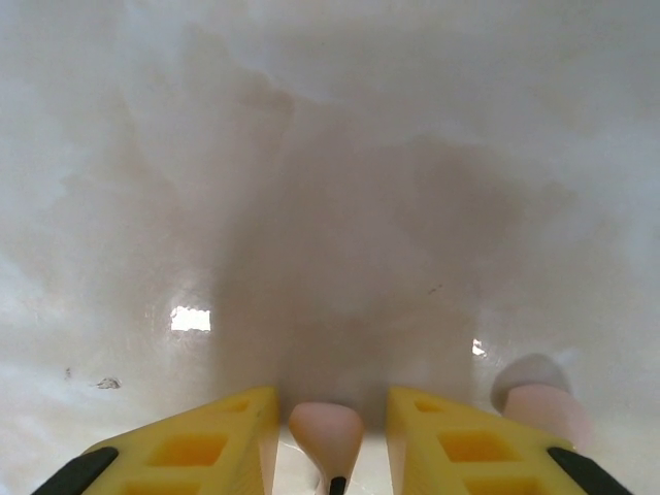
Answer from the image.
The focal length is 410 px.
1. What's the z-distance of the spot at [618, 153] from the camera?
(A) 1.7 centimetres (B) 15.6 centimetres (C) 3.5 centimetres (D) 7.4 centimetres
D
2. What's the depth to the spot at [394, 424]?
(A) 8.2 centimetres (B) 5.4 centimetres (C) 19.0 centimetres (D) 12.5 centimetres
A
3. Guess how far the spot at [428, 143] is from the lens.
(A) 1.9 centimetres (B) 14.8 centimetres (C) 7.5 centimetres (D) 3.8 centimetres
C
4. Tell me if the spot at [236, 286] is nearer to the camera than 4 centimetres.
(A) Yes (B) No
B
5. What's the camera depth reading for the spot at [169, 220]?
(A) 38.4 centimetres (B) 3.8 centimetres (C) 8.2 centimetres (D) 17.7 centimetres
C
